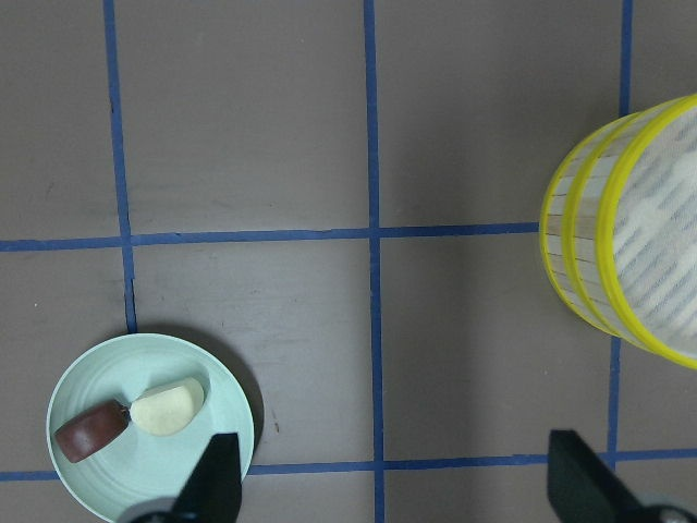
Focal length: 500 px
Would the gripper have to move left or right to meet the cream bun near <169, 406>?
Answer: Left
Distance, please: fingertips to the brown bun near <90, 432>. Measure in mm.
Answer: 412 millimetres
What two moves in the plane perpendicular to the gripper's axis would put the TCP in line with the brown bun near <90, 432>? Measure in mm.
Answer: Left 255 millimetres, then down 131 millimetres
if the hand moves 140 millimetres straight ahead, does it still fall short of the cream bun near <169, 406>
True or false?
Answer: True
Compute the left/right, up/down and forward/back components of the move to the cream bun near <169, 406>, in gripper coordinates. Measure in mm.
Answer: Left 181 millimetres, then down 108 millimetres, then forward 297 millimetres
